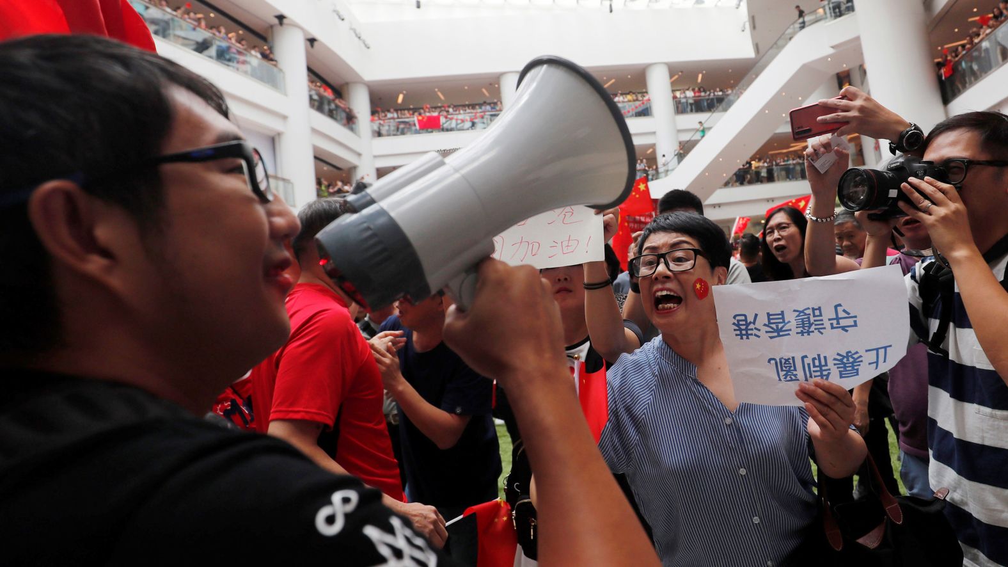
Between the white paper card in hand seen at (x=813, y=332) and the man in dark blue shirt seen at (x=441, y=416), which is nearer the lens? white paper card in hand
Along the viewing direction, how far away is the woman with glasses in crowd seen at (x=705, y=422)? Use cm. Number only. 140.3
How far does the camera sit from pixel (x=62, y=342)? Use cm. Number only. 71.2
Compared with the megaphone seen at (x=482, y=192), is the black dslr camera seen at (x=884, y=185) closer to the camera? nope
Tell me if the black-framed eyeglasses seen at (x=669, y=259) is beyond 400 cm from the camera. nope
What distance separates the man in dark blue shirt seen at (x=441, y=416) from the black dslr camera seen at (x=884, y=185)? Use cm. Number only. 94.4
